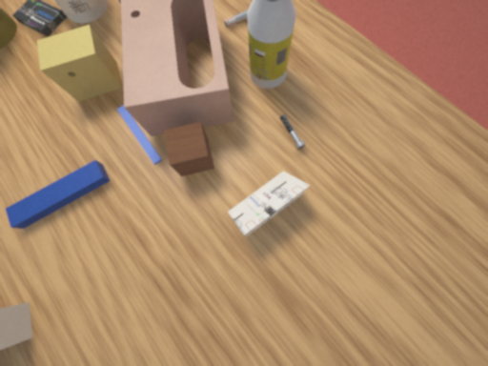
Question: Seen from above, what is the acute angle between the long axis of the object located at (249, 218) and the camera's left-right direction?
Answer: About 36 degrees.

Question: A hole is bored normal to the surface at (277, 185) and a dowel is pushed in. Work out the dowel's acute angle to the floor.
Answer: About 43 degrees.

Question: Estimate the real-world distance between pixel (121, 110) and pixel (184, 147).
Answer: About 5 inches.

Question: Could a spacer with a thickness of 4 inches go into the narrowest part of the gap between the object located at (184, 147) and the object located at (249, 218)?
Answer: No.

